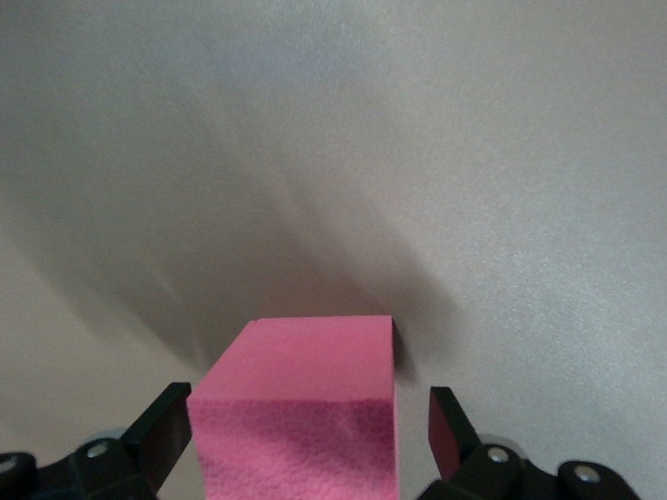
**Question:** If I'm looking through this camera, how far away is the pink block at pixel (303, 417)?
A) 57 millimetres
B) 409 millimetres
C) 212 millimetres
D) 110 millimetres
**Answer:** D) 110 millimetres

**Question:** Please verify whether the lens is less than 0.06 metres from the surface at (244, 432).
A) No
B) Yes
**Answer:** A) No

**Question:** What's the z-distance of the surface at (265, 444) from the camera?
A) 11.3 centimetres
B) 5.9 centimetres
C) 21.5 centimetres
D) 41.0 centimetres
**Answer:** A) 11.3 centimetres

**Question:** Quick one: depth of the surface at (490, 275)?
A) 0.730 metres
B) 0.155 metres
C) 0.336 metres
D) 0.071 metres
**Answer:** B) 0.155 metres

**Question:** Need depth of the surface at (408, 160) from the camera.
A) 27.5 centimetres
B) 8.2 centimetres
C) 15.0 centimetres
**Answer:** C) 15.0 centimetres

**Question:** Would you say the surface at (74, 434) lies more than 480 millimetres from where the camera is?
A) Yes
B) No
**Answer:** B) No

